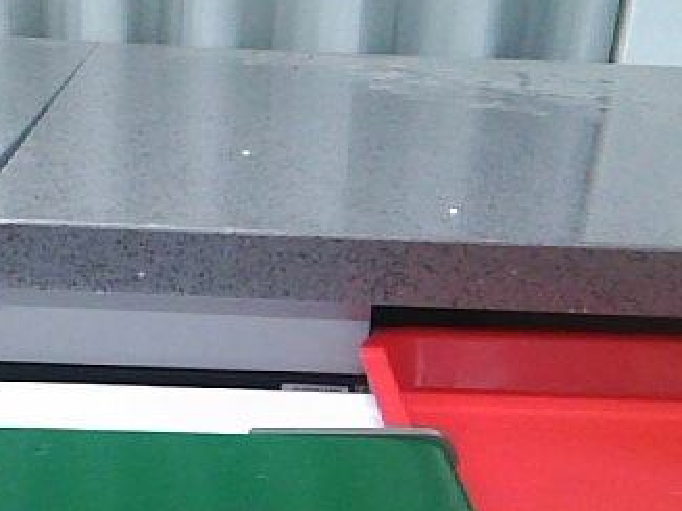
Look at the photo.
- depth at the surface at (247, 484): 35.2 centimeters
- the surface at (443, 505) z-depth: 35.1 centimeters
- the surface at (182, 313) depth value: 56.1 centimeters
